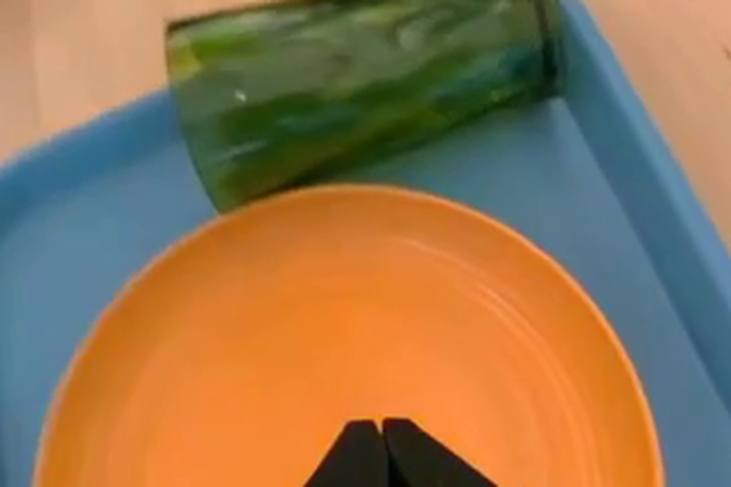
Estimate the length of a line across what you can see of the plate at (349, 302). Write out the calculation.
Physical size ≈ 24.4 cm
Edge pixels: (51, 405), (636, 382)
Size in the image = √((636 - 51)² + (405 - 382)²) = 585 px
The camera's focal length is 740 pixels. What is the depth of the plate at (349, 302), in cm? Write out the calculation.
Distance = focal length · physical size / size in the image = 740 · 24.4 / 585 = 30.9 cm
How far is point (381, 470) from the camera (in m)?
0.09
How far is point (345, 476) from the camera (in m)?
0.08
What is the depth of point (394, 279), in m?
0.33
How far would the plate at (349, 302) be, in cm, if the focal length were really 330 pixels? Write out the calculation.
Distance = focal length · physical size / size in the image = 330 · 24.4 / 585 = 13.8 cm
